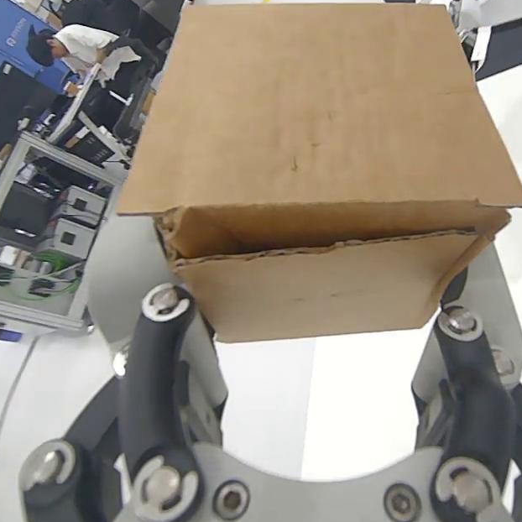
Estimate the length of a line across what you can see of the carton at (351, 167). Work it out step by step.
True size ≈ 8.5 cm
Endpoints: (127, 179), (511, 159)
Size in the image = √((511 − 127)² + (179 − 159)²) = 385 px
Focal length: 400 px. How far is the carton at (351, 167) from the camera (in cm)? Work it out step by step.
Distance = focal length × true size / size in the image = 400 × 8.5 / 385 = 8.8 cm
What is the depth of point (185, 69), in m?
0.11
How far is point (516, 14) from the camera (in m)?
0.36
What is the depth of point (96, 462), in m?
0.08
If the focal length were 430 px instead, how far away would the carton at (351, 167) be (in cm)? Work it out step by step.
Distance = focal length × true size / size in the image = 430 × 8.5 / 385 = 9.5 cm
